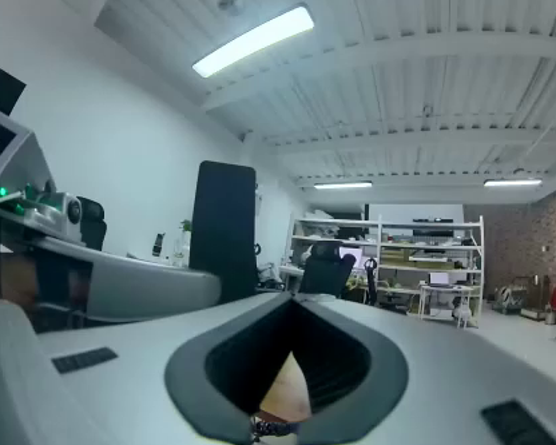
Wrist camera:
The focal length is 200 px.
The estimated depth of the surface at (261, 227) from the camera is 3.4 m.
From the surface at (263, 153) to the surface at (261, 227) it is 1.3 m.
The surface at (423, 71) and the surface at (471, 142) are 1.3 m apart.
